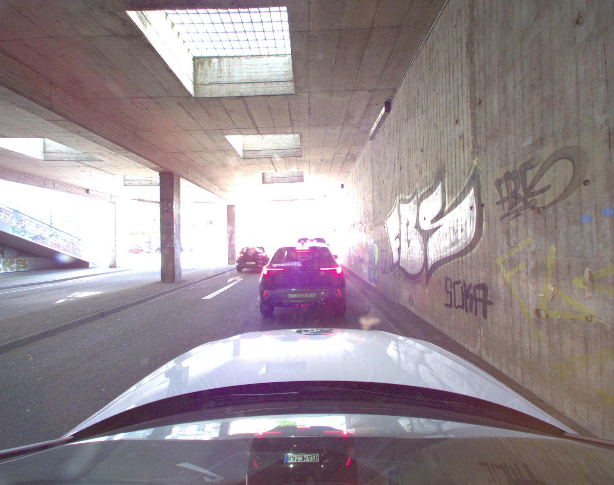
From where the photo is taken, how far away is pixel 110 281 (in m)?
9.89

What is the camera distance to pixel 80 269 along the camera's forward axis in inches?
591

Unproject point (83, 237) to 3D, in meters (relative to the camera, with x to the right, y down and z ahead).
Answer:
(-17.00, -0.25, 17.16)

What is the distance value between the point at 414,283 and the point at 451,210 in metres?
1.74

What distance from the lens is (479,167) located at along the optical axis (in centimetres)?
274

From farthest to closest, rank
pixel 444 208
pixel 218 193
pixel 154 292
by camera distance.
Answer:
pixel 218 193
pixel 154 292
pixel 444 208

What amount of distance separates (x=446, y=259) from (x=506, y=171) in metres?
1.47

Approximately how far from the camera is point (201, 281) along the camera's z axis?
361 inches

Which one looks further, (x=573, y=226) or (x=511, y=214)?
(x=511, y=214)

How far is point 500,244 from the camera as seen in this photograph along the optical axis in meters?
2.48

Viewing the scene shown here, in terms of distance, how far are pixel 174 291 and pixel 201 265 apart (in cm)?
975

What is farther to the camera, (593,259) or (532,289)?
(532,289)

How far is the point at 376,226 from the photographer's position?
23.0ft

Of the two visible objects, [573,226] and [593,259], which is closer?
[593,259]

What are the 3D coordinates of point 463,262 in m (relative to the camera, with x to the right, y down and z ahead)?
(2.03, 0.29, 3.07)

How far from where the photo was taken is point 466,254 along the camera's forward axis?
9.90 feet

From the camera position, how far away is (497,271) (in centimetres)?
252

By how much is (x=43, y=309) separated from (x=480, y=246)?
27.9 feet

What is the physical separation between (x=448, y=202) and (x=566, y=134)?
5.11ft

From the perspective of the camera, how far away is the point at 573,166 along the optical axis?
178 centimetres

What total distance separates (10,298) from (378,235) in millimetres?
11429

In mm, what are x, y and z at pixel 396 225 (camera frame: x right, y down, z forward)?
(1999, -372, 5359)

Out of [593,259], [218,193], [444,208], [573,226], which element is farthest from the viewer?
[218,193]
